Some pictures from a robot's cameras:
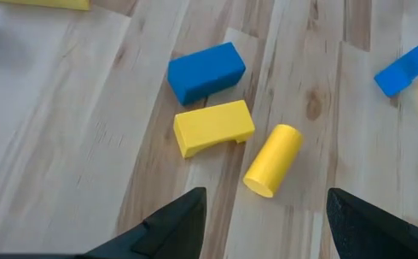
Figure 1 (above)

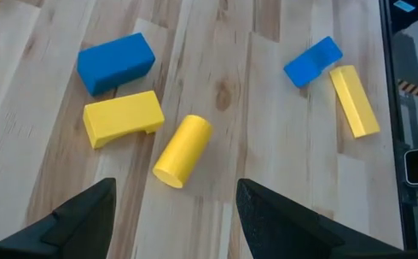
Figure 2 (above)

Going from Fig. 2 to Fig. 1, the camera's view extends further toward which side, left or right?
left
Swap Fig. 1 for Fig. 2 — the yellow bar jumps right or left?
left
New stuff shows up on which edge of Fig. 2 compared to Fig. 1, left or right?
right
